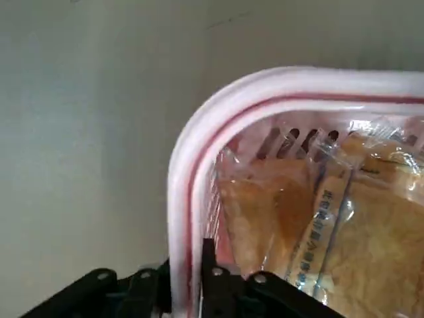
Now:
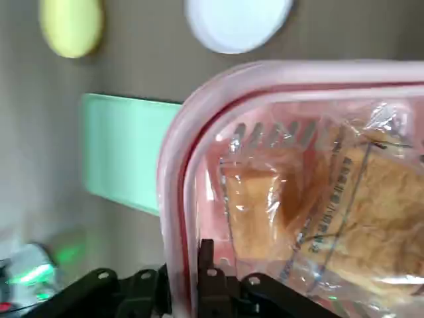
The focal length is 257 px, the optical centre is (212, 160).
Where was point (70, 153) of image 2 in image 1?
out of view
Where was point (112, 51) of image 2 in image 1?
out of view
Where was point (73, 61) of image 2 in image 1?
out of view
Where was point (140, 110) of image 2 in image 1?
out of view
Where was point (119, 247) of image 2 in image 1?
out of view
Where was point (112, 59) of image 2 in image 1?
out of view
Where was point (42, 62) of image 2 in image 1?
out of view
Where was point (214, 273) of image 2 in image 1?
on the gripper
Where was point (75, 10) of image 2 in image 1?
out of view
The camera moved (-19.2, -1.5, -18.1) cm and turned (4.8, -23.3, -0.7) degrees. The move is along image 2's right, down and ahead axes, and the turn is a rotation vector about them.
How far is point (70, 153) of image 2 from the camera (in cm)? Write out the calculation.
Match in image 1: out of view, so can't triangulate
Estimated depth ≈ 72.8 cm
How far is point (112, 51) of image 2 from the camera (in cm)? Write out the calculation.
Match in image 1: out of view, so can't triangulate
Estimated depth ≈ 59.5 cm
